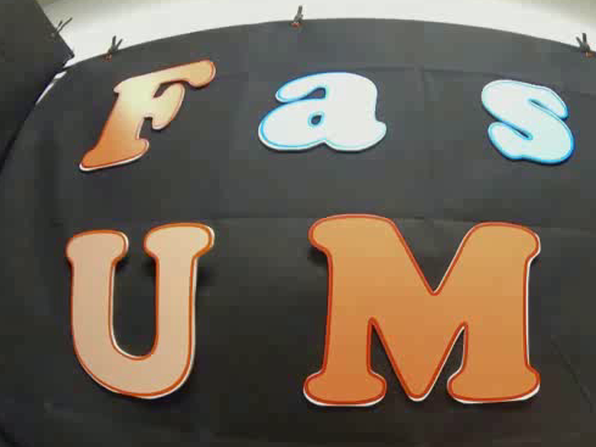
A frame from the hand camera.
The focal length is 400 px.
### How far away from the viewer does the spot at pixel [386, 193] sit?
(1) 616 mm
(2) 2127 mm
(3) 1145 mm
1

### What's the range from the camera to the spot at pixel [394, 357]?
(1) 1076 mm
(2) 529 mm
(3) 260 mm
2

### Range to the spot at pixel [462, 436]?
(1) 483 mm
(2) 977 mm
1

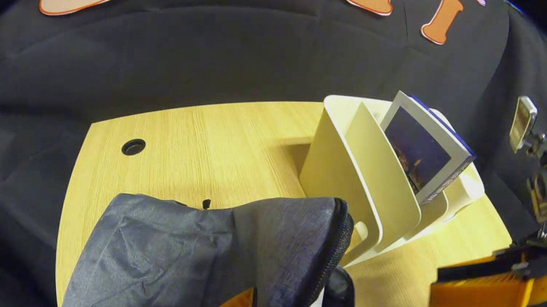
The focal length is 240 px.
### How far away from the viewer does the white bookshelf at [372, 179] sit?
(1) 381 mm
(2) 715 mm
1

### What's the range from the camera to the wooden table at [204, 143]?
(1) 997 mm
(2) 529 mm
2

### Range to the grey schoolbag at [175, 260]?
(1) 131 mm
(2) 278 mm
2

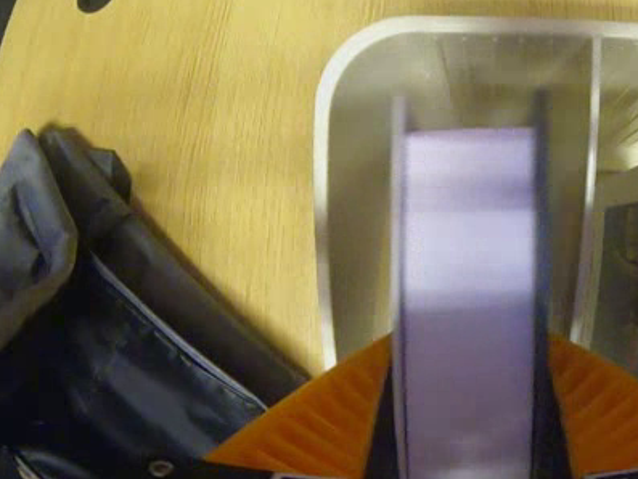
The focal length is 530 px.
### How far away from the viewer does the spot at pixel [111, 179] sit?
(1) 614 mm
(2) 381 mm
2

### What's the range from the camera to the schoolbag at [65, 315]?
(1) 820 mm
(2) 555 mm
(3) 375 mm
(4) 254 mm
3

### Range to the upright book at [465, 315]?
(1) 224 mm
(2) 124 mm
2

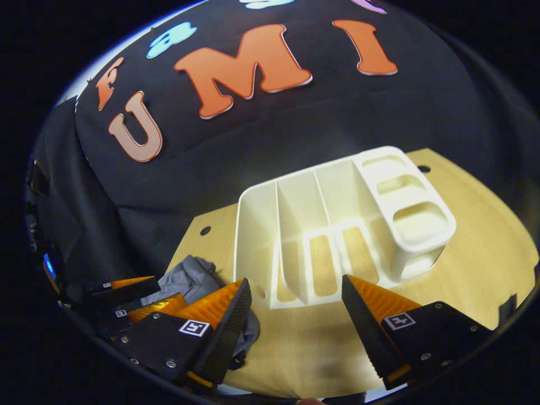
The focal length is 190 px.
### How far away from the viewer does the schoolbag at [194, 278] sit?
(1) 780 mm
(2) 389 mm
2

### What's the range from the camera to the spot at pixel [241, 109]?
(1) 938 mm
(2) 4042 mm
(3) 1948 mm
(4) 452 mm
4

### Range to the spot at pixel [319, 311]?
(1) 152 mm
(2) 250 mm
2

